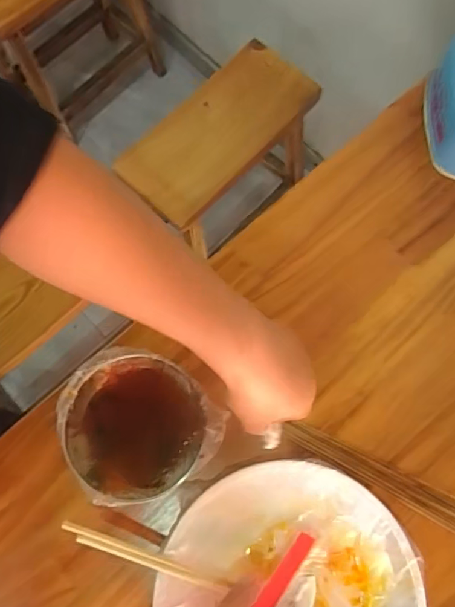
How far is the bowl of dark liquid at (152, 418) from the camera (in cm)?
49.8
